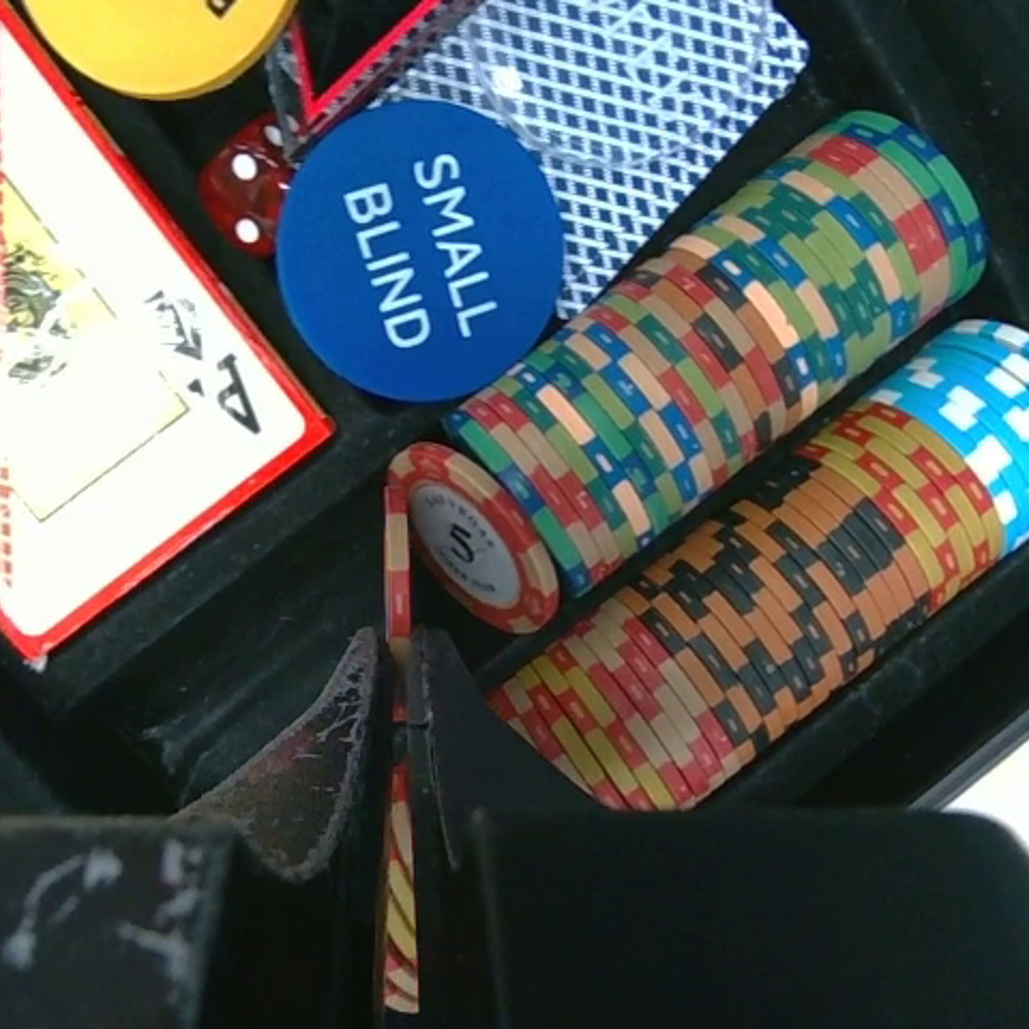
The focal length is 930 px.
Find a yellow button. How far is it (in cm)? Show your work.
Location: (157, 48)
Opposite edges: (52, 49), (266, 49)
Apparent size = 266 − 52 = 214 px
Real size ≈ 3.4 cm
Distance = focal length × real size ÷ apparent size = 930 × 3.4 ÷ 214 = 14.8 cm
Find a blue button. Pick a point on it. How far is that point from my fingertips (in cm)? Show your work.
Where the fingertips would meet: pixel (409, 648), depth ≈ 14.9 cm
Blue button: pixel (416, 241), depth ≈ 15.3 cm
Ahead = object depth − fingertip depth = 15.3 − 14.9 = 0.4 cm
Right of the fingertips ≈ 0.1 cm
Down from the fingertips ≈ -6.7 cm
Distance = √(ahead² + right² + down²) = √(0.4² + 0.1² + (-6.7)²) = 6.7 cm
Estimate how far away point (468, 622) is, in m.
0.178
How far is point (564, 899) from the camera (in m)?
0.032
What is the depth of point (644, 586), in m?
0.168
